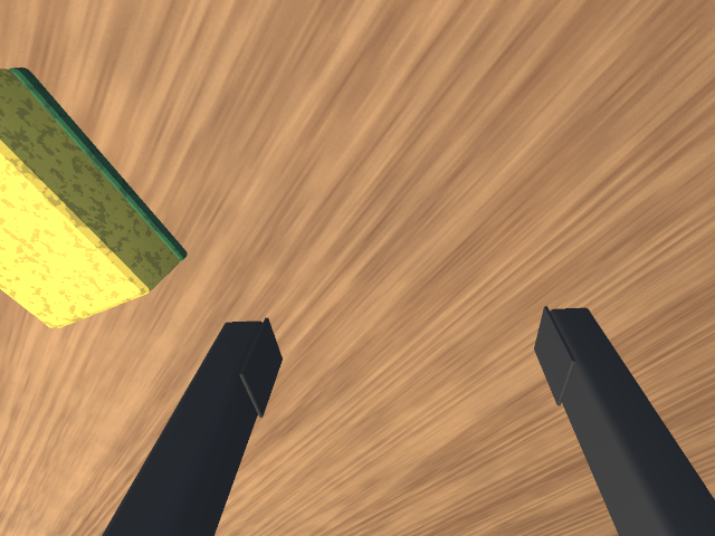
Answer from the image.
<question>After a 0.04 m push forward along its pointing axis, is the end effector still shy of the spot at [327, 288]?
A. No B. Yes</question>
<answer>B</answer>
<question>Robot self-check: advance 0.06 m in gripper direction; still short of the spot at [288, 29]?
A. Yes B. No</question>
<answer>A</answer>
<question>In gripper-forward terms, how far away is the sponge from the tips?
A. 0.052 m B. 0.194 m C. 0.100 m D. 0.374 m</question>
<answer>A</answer>
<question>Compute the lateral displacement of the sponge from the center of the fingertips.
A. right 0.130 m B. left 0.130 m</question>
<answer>B</answer>
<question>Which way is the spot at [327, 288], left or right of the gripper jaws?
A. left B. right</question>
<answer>A</answer>
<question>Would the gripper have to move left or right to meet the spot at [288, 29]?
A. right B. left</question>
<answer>B</answer>
